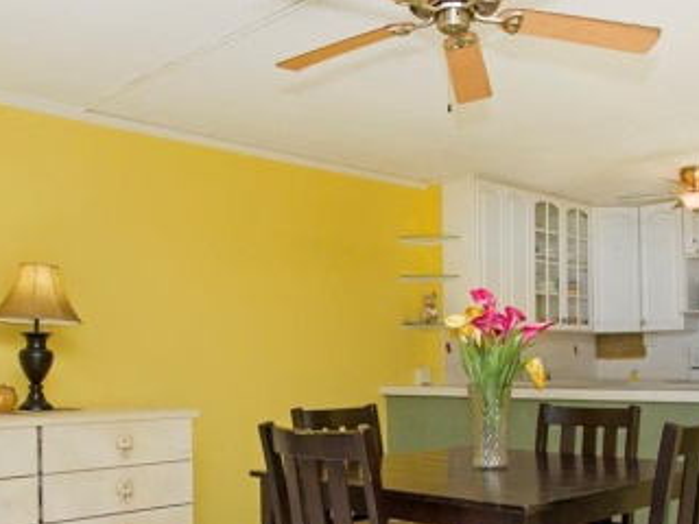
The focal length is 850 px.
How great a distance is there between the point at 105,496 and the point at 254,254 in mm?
1804

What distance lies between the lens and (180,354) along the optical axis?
15.1 feet

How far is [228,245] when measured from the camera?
4.90 metres

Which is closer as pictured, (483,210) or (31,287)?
(31,287)

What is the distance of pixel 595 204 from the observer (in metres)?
6.77

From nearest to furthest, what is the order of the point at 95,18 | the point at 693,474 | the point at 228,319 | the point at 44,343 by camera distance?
the point at 693,474
the point at 95,18
the point at 44,343
the point at 228,319

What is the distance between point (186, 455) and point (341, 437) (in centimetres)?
207

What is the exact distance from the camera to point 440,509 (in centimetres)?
218

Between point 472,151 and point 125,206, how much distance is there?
81.4 inches

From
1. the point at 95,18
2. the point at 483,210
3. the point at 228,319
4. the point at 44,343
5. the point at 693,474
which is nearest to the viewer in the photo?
the point at 693,474

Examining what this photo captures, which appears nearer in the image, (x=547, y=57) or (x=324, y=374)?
(x=547, y=57)

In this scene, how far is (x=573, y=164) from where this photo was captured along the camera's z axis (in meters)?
5.53

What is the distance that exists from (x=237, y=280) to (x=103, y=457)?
151 cm

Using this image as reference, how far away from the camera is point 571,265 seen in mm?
6568

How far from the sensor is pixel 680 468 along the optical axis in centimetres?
215

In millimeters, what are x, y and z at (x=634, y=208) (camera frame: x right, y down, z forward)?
(2268, -404, 6746)

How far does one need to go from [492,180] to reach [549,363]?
1617 millimetres

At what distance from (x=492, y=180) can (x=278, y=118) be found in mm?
1924

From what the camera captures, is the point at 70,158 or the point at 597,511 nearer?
the point at 597,511

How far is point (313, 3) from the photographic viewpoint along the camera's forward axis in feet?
10.2

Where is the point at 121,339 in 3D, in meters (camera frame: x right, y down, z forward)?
(-1.18, 0.41, 4.38)

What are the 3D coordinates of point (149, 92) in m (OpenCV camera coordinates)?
(-0.94, -0.78, 4.12)

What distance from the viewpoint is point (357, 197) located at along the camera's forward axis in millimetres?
5639
